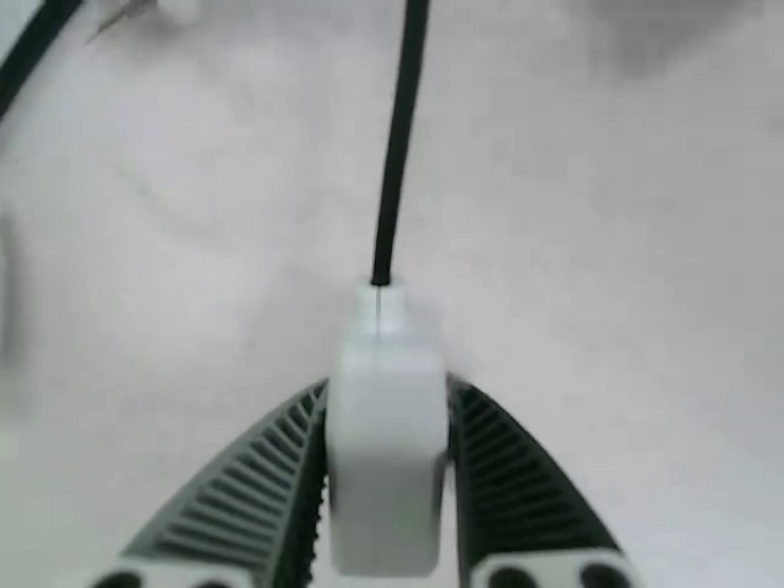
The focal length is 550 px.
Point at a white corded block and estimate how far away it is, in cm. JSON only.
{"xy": [387, 415], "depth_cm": 10.5}
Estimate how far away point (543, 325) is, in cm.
12.5
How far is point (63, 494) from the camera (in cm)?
14.9
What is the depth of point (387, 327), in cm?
10.7
